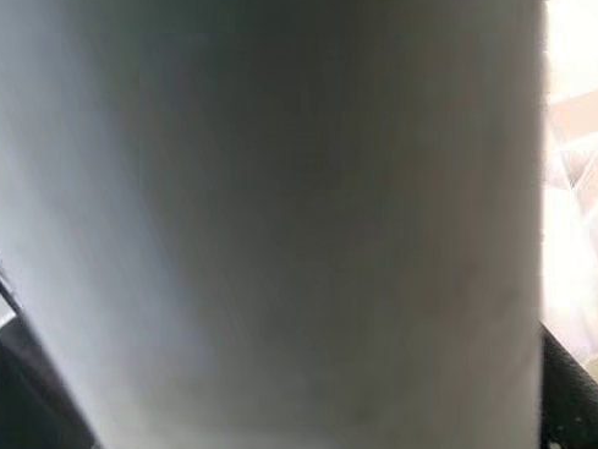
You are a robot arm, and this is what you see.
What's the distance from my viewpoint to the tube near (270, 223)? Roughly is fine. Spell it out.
Fifty millimetres.
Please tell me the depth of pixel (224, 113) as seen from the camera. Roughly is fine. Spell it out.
Forty-seven millimetres.
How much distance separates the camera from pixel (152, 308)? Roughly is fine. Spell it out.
Fifty-five millimetres.
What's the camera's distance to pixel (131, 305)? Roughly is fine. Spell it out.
Fifty-six millimetres.
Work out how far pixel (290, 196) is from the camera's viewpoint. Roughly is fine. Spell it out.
Forty-nine millimetres.
